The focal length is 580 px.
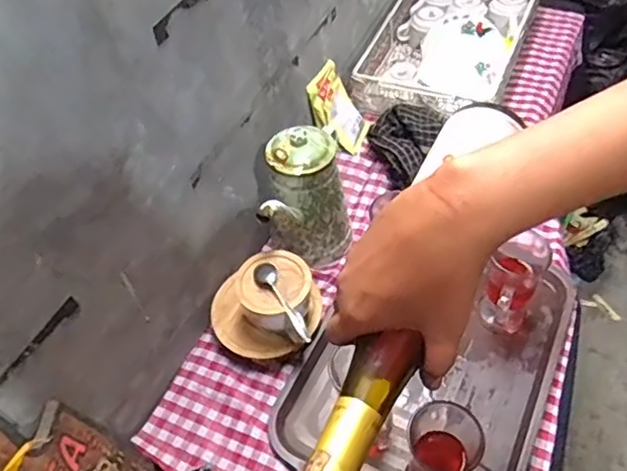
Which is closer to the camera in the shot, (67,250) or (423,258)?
(423,258)

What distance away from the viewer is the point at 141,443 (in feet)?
2.46

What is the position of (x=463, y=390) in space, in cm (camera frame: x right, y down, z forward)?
(19.7, 20.3, 75.9)

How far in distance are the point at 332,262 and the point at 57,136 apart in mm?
492

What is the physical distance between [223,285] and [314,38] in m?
0.42

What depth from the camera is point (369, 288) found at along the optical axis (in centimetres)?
33.6

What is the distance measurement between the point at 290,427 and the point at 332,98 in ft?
1.78

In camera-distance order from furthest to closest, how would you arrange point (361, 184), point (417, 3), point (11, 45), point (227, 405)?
point (417, 3)
point (361, 184)
point (227, 405)
point (11, 45)

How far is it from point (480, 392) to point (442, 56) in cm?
60.7

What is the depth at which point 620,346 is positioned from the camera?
1596 millimetres

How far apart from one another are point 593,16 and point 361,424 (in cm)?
128.3

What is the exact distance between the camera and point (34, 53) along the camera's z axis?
455 millimetres

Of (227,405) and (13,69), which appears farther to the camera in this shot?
(227,405)

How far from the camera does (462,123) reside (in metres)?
0.48

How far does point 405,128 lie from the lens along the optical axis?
96.3 cm

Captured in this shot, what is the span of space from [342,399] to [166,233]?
412 mm

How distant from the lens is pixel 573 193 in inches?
12.22

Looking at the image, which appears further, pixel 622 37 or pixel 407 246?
pixel 622 37

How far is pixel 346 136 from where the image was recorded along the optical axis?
1.01m

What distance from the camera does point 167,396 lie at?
2.606 ft

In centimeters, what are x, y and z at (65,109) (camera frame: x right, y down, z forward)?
(-21.3, -10.8, 49.5)

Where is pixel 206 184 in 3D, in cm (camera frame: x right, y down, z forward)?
(-13.9, -6.6, 75.1)

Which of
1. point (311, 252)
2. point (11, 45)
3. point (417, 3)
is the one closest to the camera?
point (11, 45)
